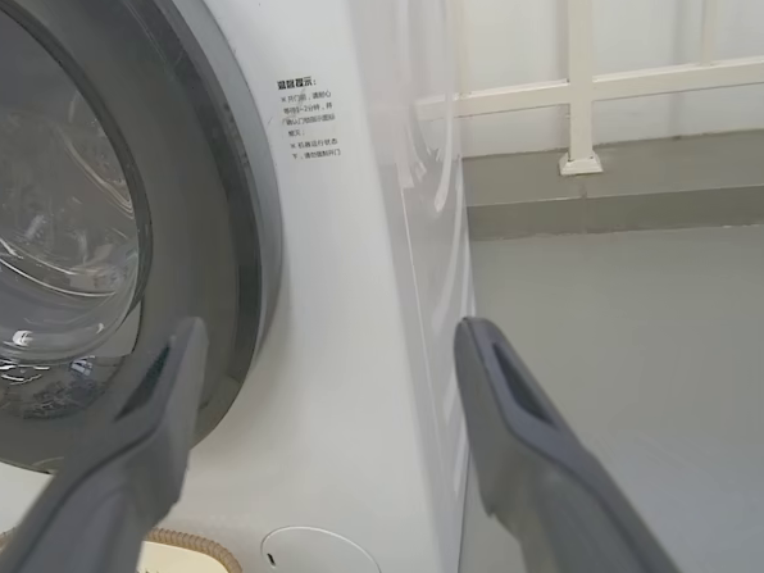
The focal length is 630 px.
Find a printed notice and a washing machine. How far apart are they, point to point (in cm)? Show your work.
Printed notice: pixel (307, 98), depth ~ 32.2 cm
Washing machine: pixel (22, 12), depth ~ 31.8 cm
Difference across the image ~ 15.1 cm
Depth difference = 32.2 - 31.8 = 0.4 cm
Total distance = sqrt(difference across the image**2 + depth difference**2) = sqrt(15.1**2 + 0.4**2) = 15.1 cm
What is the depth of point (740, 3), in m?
0.910
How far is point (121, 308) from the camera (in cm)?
44.9
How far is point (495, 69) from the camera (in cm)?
101.7
